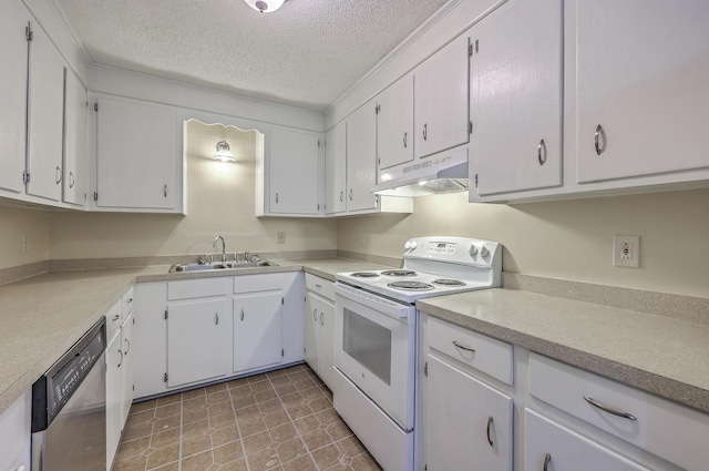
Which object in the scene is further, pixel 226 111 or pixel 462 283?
pixel 226 111

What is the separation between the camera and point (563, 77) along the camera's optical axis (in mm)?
1109

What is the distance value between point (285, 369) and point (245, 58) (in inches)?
95.4

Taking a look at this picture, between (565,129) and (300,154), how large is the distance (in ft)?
7.32

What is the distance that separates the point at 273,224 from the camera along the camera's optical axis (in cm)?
303

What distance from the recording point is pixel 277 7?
58.6 inches

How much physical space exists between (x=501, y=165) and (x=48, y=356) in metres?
1.69

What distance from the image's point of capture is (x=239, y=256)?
2867 mm

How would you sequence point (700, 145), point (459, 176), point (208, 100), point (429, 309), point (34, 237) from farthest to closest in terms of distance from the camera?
point (208, 100)
point (34, 237)
point (459, 176)
point (429, 309)
point (700, 145)

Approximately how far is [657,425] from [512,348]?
35 centimetres

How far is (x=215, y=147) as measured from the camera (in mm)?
2768

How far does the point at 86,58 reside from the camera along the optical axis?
2021 mm

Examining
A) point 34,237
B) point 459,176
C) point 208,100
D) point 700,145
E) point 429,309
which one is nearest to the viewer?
point 700,145

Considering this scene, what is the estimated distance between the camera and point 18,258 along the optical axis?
1819mm

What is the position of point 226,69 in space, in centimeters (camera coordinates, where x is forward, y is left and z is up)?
(217, 93, 121)

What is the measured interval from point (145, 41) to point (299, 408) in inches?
101

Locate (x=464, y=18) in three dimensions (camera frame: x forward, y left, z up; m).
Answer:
(1.49, -0.55, 1.09)

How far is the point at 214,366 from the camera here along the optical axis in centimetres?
226

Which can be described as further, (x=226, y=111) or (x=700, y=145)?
(x=226, y=111)

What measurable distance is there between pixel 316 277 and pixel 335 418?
0.97 metres

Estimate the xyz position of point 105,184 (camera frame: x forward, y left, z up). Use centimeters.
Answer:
(215, 180, 37)

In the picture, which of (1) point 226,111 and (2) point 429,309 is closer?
(2) point 429,309

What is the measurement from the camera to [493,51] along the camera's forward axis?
1357 mm
